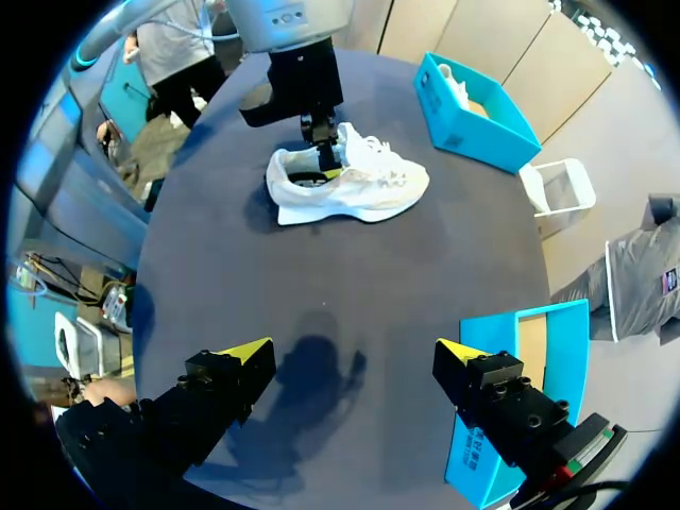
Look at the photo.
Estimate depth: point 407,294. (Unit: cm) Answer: 36.9 cm
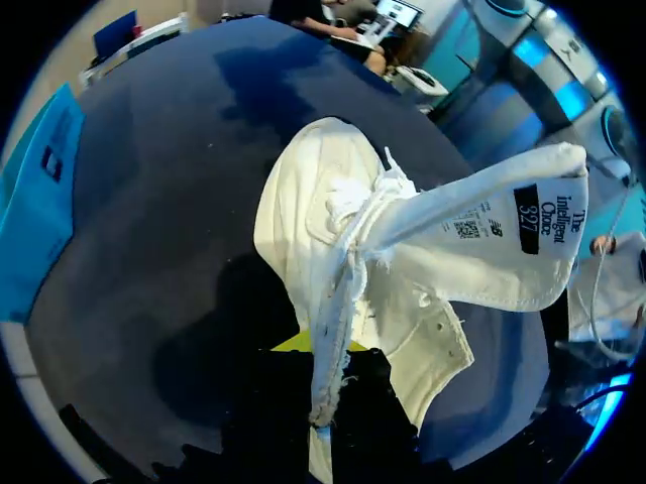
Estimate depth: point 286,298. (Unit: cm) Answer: 19.5 cm
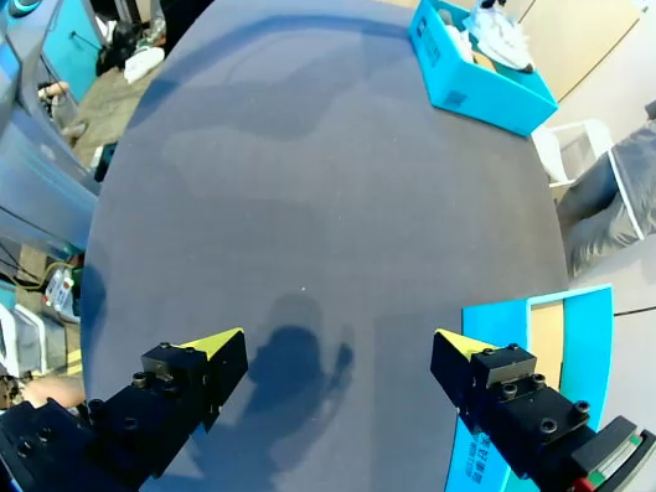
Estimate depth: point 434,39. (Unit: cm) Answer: 41.3 cm
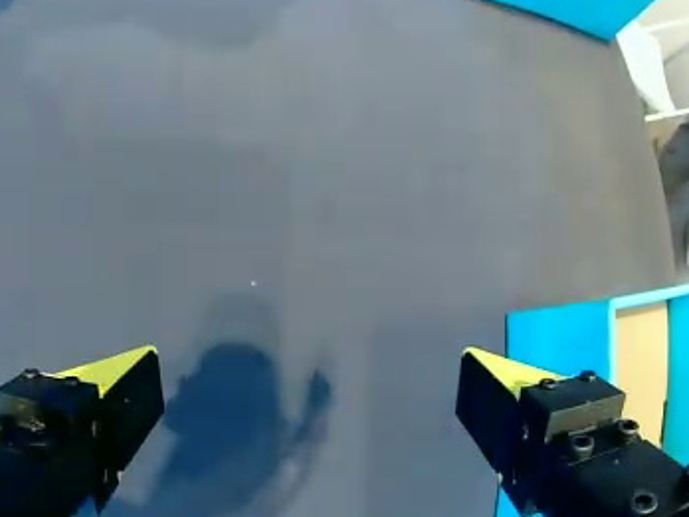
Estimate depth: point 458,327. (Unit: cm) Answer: 38.2 cm
